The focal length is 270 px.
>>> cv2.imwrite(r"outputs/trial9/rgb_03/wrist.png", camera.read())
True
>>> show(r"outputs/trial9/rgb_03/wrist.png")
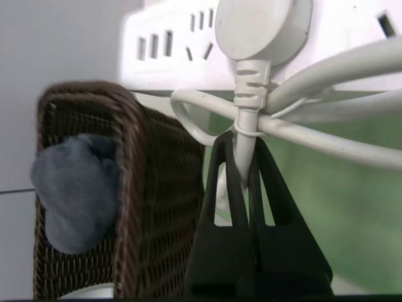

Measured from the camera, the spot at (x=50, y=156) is 208 millimeters away.
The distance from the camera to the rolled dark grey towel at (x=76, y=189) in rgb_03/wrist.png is 203 millimeters.
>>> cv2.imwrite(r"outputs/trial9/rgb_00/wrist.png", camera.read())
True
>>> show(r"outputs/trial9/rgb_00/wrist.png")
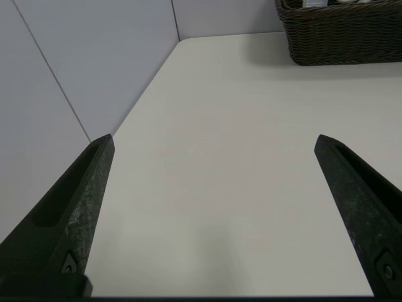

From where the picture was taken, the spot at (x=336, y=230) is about 246 millimeters away.
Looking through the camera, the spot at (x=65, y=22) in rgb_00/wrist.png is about 303 millimeters away.
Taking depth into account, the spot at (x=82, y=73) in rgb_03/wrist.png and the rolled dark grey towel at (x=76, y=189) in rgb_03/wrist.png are 171 millimeters apart.
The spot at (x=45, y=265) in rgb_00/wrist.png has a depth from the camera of 61 millimeters.
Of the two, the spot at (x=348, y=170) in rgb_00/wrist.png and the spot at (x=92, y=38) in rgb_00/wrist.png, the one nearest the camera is the spot at (x=348, y=170) in rgb_00/wrist.png.
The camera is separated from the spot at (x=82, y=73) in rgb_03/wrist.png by 318 millimeters.
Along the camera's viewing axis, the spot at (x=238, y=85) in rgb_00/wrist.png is 439 millimeters out.
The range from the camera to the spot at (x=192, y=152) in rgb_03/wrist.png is 235 millimeters.
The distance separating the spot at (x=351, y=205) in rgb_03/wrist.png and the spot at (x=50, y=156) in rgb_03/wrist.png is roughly 211 millimeters.
